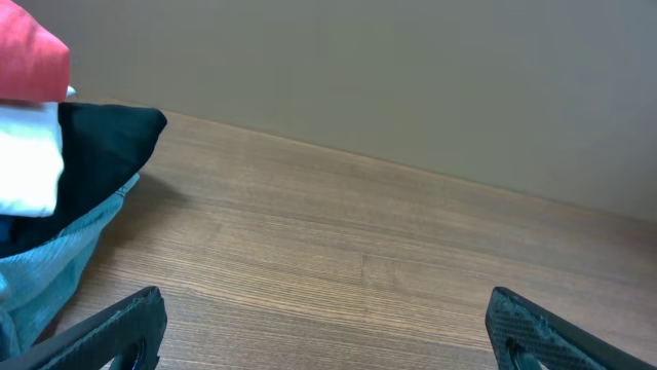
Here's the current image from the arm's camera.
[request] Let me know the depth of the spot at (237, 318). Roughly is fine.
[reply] Estimated at 28 centimeters.
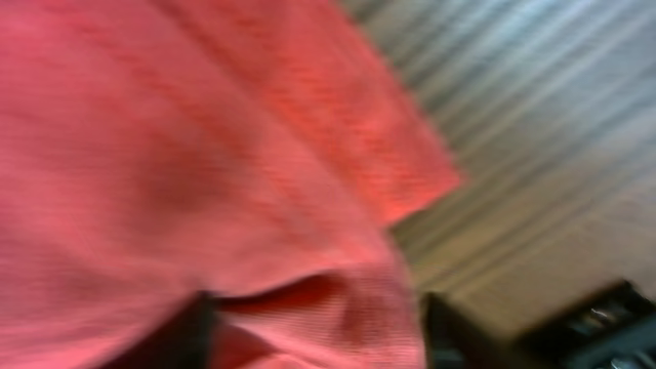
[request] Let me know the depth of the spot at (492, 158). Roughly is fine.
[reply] Estimated at 9 centimeters.
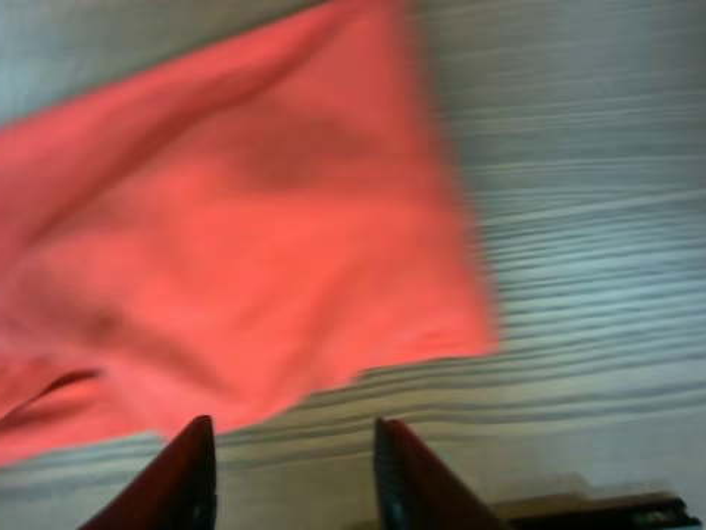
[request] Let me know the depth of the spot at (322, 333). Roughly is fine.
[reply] Estimated at 24 centimeters.
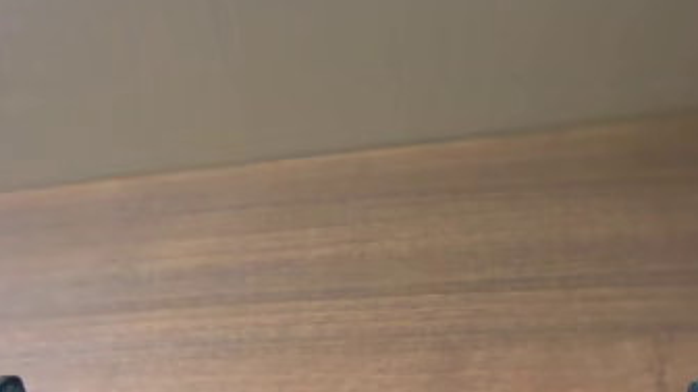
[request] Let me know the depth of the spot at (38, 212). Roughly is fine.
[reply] Estimated at 66 centimeters.
